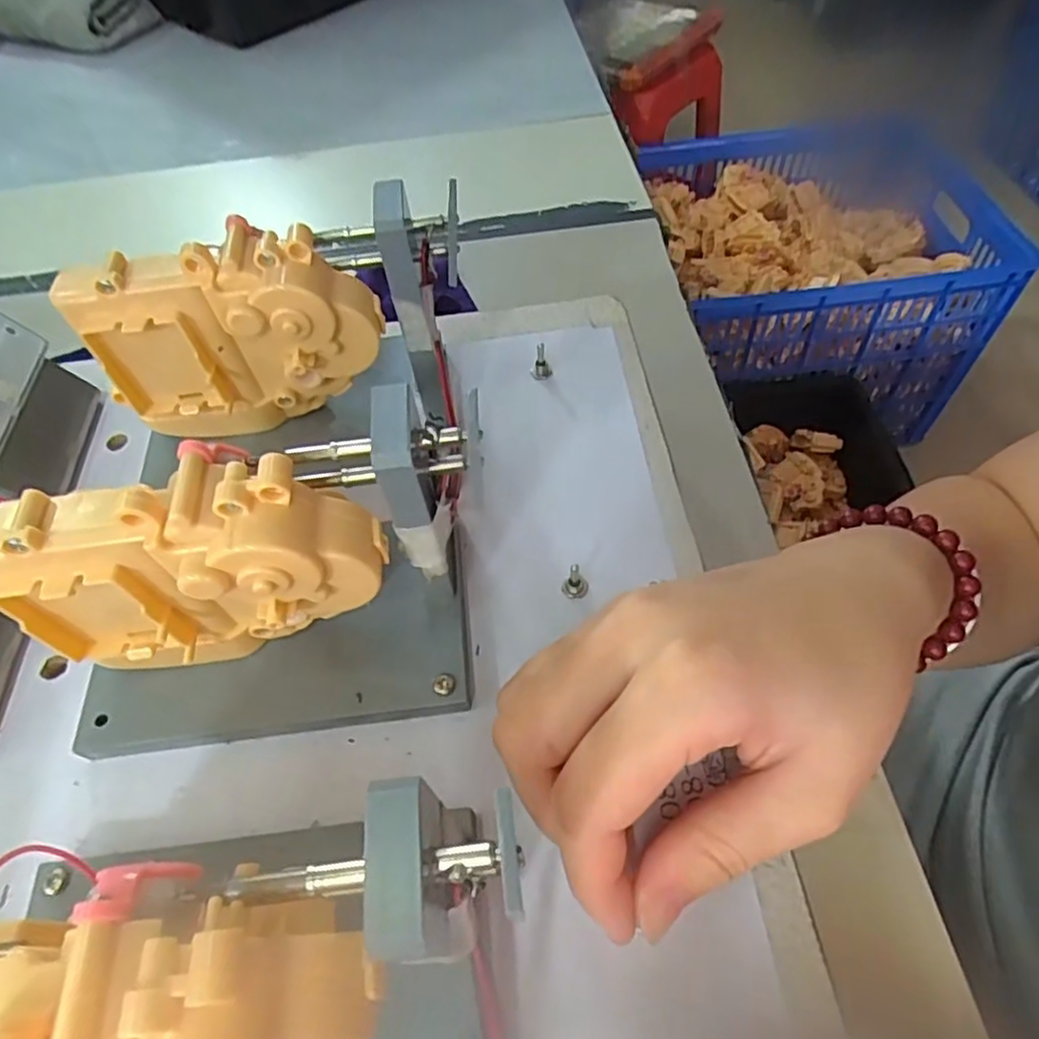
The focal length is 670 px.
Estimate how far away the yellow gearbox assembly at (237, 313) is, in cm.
23.7
